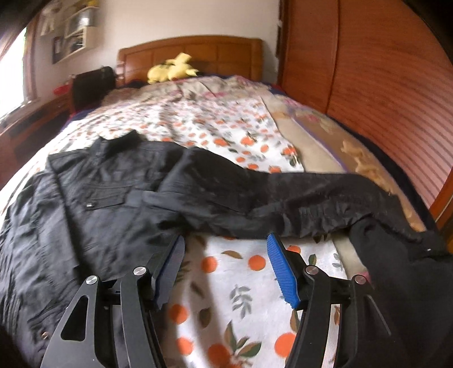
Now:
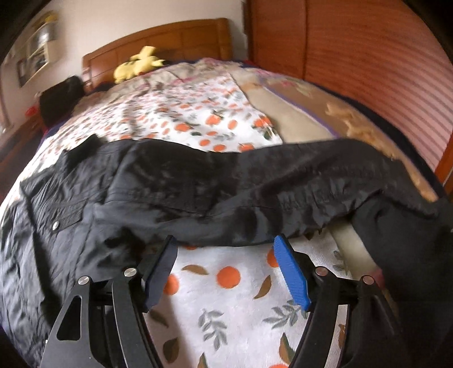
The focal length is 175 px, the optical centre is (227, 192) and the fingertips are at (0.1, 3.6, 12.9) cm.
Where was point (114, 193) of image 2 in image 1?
[172, 186]
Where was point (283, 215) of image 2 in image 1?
[302, 222]
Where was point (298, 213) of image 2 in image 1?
[312, 222]
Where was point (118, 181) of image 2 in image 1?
[176, 177]
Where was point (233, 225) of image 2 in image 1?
[268, 223]
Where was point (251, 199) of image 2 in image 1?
[281, 208]
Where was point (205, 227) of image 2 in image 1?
[249, 221]
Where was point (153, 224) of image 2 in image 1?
[209, 215]
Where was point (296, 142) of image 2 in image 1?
[314, 171]
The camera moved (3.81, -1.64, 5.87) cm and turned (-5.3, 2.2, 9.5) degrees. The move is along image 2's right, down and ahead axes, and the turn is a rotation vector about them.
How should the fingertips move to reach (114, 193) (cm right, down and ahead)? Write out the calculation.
In image 1: (172, 186)
Lens distortion: too large to triangulate
Estimated depth ~ 16.2 cm
Right of the camera ~ -12.3 cm
Down from the camera ~ 0.1 cm
Offset = (right, down, depth) - fingertips = (-12.3, 0.1, 16.2) - (0.1, 3.6, 12.9) = (-12.4, -3.5, 3.3) cm
Would the fingertips close on that exact spot? no
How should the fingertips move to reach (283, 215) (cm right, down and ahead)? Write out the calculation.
In image 1: (302, 222)
Lens distortion: too large to triangulate
Estimated depth ~ 14.6 cm
Right of the camera ~ 4.9 cm
Down from the camera ~ 2.0 cm
Offset = (right, down, depth) - fingertips = (4.9, 2.0, 14.6) - (0.1, 3.6, 12.9) = (4.8, -1.6, 1.7) cm
Would the fingertips close on that exact spot? no
